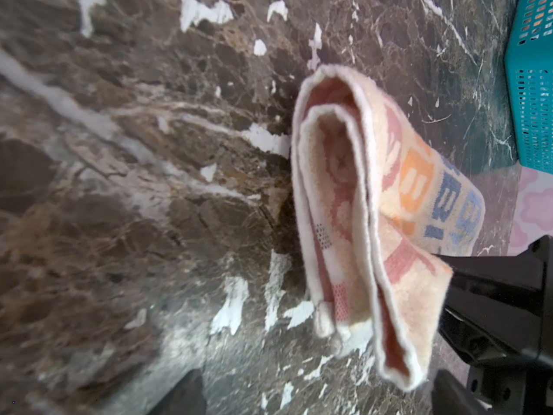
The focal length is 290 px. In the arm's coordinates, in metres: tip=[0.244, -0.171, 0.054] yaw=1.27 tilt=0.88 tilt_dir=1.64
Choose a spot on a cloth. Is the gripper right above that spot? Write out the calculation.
Cloth: at (389, 207)
Going straight down, the gripper lands at: (230, 333)
Gap right in the image: about 0.095 m
Gap up in the image: about 0.043 m
Image right, in the arm's axes = (cos(yaw), sin(yaw)) = (cos(1.27), sin(1.27)) = (0.296, 0.955)
Image up, in the arm's axes = (-sin(yaw), cos(yaw)) = (-0.955, 0.296)
Move = gap right * image right + gap up * image up = 0.095 * (0.296, 0.955) + 0.043 * (-0.955, 0.296) = (-0.013, 0.103) m
Goal = tip + move = (0.244, -0.171) + (-0.013, 0.103) = (0.231, -0.068) m
Length of the move = sqrt((-0.013)^2 + 0.103^2) = 0.104 m
Lined up (within 0.02 m)? 0.104 >= 0.02, so no
